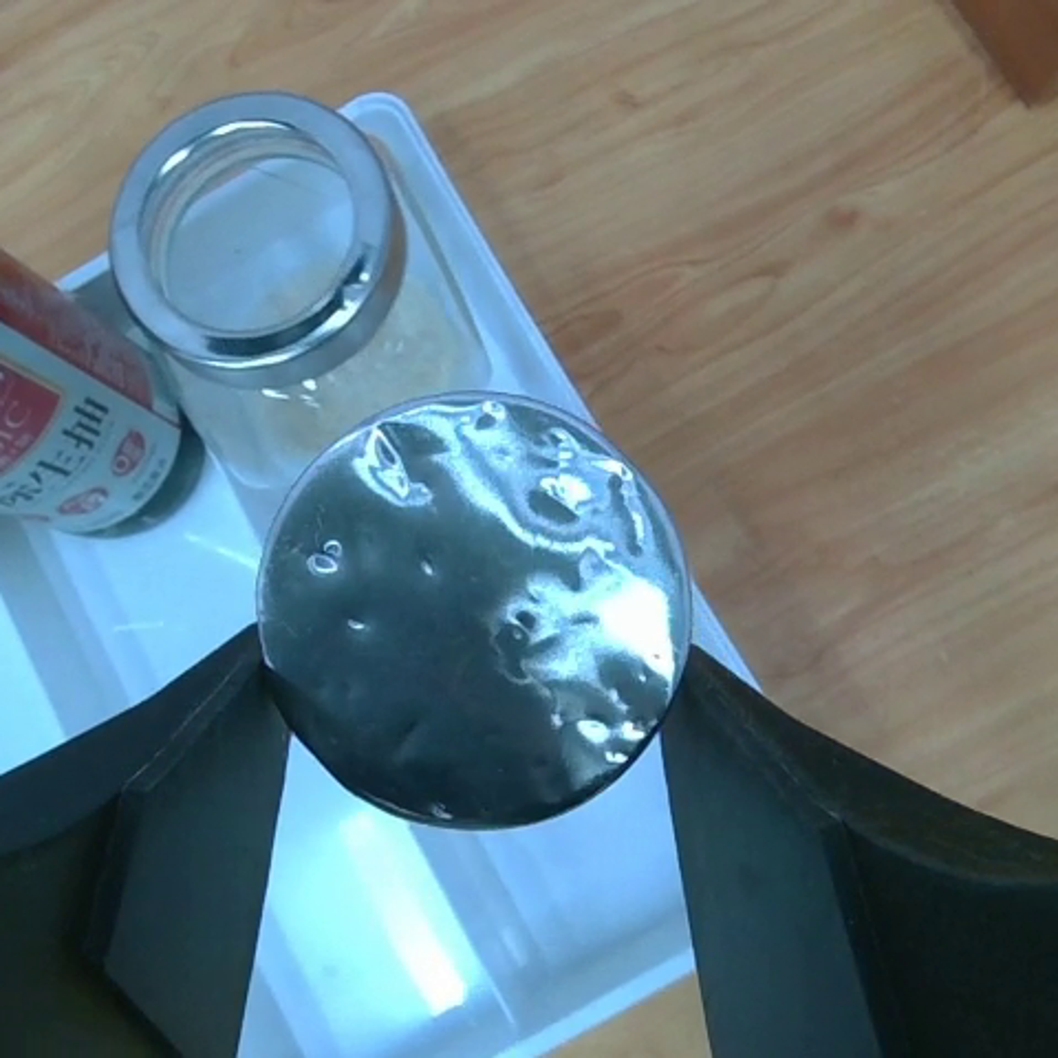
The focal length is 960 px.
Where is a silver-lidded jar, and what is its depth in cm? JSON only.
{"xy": [296, 303], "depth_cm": 21.8}
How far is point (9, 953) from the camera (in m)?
0.061
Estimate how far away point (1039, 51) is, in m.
0.292
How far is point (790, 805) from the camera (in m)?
0.087
